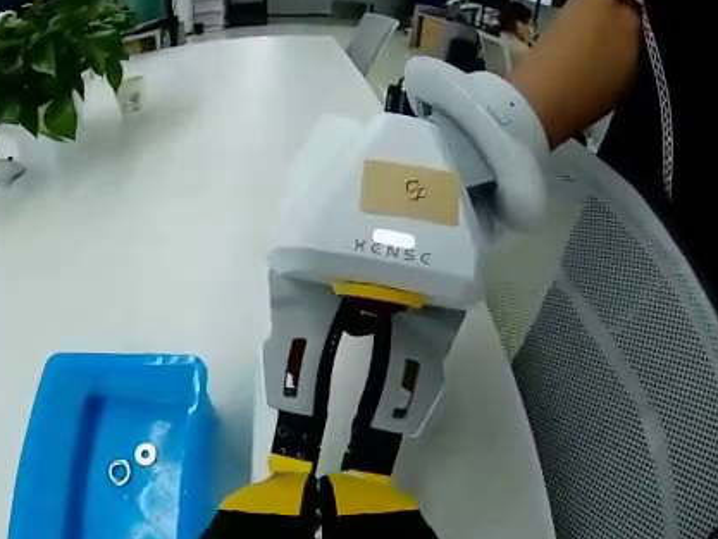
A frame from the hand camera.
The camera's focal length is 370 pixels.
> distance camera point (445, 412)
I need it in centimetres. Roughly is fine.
25
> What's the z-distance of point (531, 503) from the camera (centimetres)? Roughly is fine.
20
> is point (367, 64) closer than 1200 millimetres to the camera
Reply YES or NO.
YES
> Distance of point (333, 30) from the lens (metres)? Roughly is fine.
4.90
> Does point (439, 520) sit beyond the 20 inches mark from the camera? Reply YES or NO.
NO
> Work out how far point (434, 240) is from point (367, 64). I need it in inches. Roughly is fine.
41
